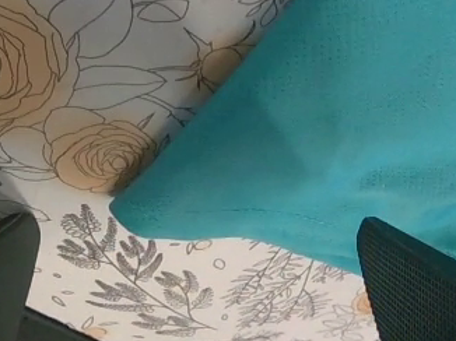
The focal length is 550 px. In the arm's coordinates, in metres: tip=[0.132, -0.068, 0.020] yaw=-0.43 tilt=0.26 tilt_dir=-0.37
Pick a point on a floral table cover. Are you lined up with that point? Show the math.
Floral table cover: pixel (4, 2)
Where the gripper would land: (188, 215)
Gap right in the image ≈ -0.031 m
Gap up in the image ≈ 0.068 m
Image right, in the arm's axes = (cos(yaw), sin(yaw)) = (cos(-0.43), sin(-0.43)) = (0.909, -0.417)
Image up, in the arm's axes = (-sin(yaw), cos(yaw)) = (0.417, 0.909)
Move = gap right × image right + gap up × image up = -0.031 × (0.909, -0.417) + 0.068 × (0.417, 0.909) = (0.000, 0.075) m
Goal = tip + move = (0.132, -0.068) + (0.000, 0.075) = (0.132, 0.007) m
Distance to move = √(0.000² + 0.075²) = 0.075 m
Lined up (within 0.02 m)? 0.075 ≥ 0.02, so no
